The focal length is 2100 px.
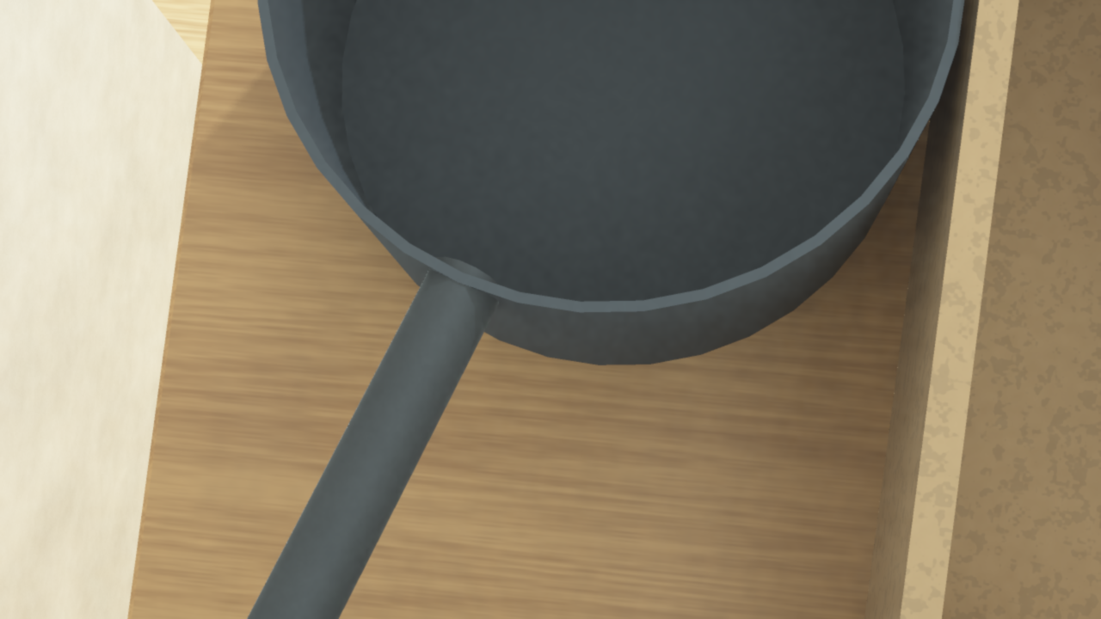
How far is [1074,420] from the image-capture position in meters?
0.671

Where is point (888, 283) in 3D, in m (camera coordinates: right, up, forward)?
(0.111, 0.009, 0.686)

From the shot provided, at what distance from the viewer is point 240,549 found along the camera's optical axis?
68.4cm

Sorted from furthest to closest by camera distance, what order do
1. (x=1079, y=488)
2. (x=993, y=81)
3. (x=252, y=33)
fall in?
(x=252, y=33) → (x=1079, y=488) → (x=993, y=81)

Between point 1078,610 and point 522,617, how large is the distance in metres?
0.176

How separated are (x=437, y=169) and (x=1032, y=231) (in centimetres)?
19.6

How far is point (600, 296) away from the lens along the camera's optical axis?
0.687 metres

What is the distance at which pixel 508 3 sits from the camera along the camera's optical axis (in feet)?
2.320

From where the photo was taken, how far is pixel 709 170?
69.2cm

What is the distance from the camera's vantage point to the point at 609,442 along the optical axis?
2.239 feet

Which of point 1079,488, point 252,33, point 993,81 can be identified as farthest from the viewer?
point 252,33

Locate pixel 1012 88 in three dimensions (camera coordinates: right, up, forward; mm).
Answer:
(152, 73, 692)

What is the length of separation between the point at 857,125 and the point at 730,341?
0.084 metres

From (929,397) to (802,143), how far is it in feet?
0.511

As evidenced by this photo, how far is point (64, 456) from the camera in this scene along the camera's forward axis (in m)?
1.208

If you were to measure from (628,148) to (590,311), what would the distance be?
0.440ft

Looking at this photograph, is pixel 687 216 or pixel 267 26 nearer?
pixel 267 26

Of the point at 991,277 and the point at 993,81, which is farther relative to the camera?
the point at 991,277

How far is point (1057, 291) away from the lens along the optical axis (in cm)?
67.9

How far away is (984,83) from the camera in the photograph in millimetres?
573

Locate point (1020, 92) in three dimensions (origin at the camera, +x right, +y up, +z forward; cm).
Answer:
(15.5, 7.2, 69.1)

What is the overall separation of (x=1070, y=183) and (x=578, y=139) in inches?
6.36
